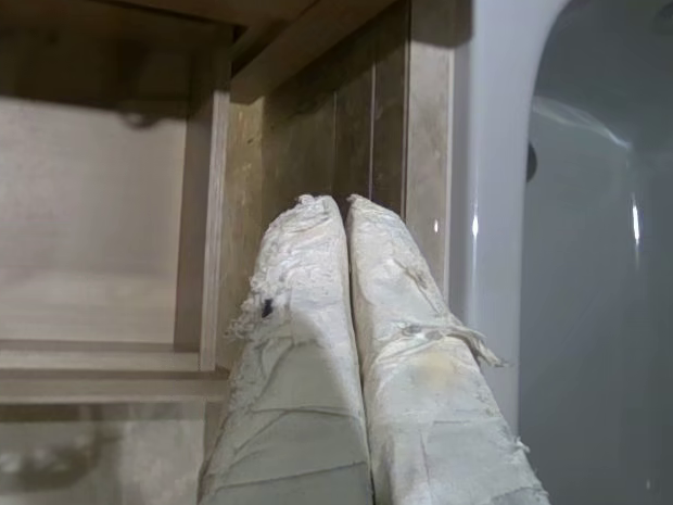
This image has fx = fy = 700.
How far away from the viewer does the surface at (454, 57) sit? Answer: 67.5 centimetres.
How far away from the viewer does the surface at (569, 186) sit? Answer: 124.7 centimetres.
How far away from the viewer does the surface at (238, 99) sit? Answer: 95.1 centimetres.
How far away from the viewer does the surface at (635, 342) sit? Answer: 129.2 centimetres.
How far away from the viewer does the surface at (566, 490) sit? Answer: 120.4 centimetres.
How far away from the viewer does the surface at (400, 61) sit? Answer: 67.1 centimetres.
